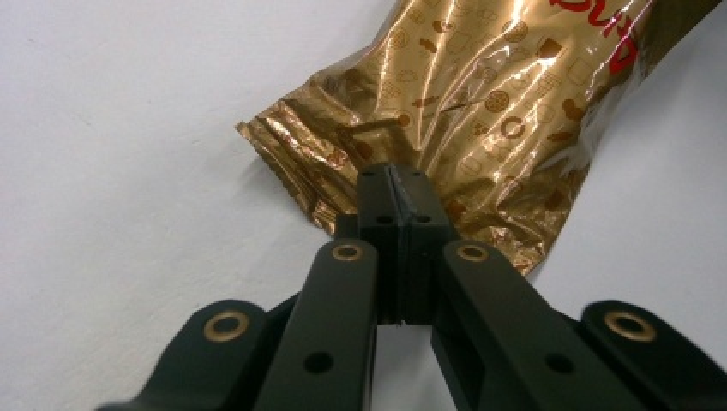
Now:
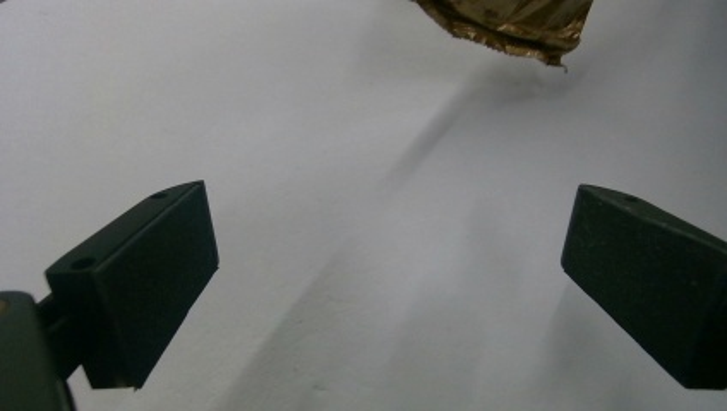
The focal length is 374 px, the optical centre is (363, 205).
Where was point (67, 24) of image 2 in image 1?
out of view
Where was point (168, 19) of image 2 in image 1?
out of view
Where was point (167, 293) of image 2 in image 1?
on the gripper
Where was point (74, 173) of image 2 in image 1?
out of view
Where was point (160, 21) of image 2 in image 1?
out of view
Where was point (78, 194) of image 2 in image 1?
out of view
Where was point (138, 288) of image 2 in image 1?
on the gripper
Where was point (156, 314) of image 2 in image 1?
on the gripper
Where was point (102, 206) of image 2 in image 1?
out of view
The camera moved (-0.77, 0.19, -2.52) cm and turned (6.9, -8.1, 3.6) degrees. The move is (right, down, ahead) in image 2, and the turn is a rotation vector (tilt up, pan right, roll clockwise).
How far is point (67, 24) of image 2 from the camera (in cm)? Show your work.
Match in image 1: out of view, so can't triangulate
Estimated depth ≈ 26.1 cm
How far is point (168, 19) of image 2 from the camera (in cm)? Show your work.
Match in image 1: out of view, so can't triangulate
Estimated depth ≈ 25.3 cm
